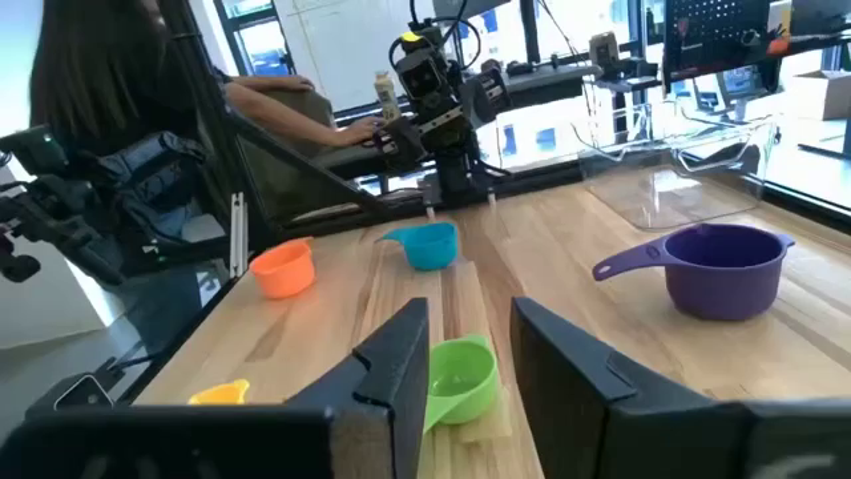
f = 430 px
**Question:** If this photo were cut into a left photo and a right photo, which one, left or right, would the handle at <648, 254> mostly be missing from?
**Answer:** left

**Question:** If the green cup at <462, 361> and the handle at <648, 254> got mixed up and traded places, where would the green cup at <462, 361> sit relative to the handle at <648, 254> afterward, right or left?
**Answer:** right

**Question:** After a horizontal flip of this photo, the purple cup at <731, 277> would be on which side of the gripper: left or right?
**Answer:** left

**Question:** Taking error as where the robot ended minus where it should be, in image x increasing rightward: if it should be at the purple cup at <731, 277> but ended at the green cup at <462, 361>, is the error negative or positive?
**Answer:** negative

